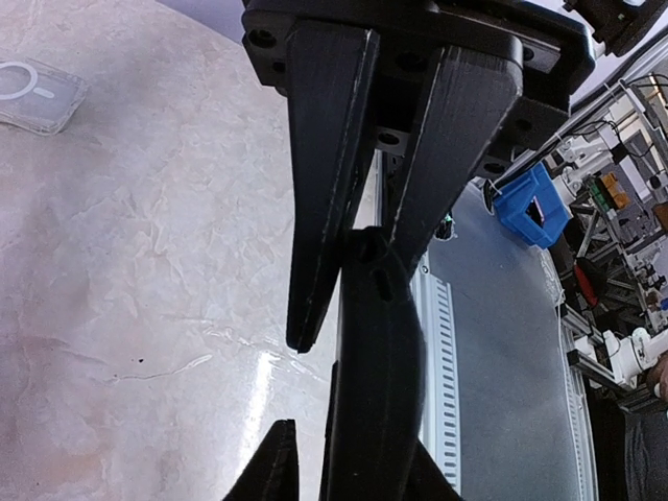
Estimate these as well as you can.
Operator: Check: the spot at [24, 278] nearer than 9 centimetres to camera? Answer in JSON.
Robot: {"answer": false}
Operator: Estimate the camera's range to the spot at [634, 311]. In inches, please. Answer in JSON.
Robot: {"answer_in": 100.5}
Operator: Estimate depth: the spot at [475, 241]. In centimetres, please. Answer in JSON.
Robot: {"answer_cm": 59.0}
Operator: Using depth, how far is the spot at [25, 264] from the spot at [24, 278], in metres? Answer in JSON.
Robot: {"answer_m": 0.010}
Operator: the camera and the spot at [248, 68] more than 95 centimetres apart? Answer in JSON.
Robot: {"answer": false}
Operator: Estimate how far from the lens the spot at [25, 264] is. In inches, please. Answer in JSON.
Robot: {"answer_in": 7.5}
